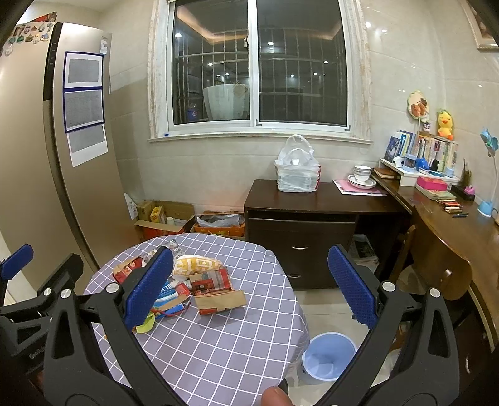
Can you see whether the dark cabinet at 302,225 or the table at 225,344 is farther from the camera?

It's the dark cabinet.

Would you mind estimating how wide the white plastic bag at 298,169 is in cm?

Looks like 25.1 cm.

